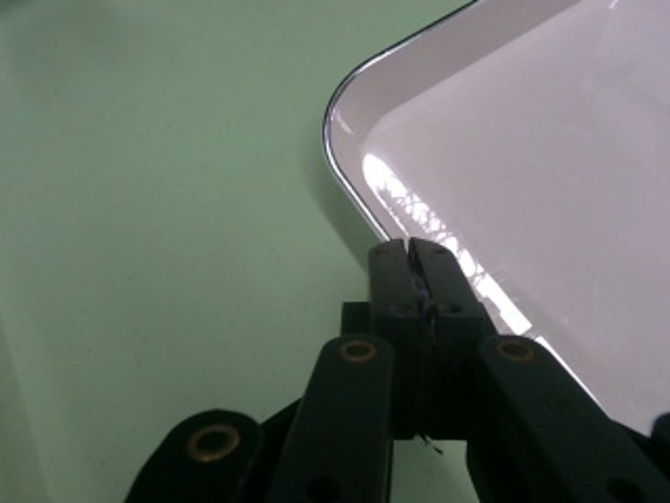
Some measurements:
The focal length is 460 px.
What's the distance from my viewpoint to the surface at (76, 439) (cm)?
12.8
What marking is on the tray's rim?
A thin dark line along the edge
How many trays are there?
There is one tray, partly in view.
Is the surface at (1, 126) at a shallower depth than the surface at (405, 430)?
no
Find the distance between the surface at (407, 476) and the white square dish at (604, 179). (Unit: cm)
10.0
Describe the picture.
A black gripper with its jaws together is at the edge of a shiny white tray with a dark rim, on a pale green surface.
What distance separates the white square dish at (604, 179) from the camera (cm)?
12.9
